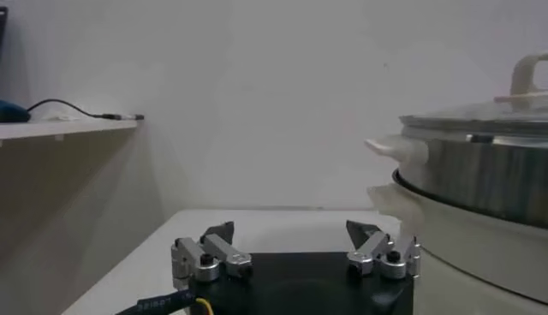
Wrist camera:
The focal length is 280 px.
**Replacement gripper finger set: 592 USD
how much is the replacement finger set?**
592 USD

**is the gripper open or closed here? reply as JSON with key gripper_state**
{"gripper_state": "open"}

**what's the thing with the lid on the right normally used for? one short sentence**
It's normally used for cooking or steaming food.

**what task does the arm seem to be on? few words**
approaching a lidded cooking pot

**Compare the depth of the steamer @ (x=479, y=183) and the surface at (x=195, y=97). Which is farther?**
the surface at (x=195, y=97)

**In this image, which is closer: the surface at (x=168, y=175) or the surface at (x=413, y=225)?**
the surface at (x=413, y=225)

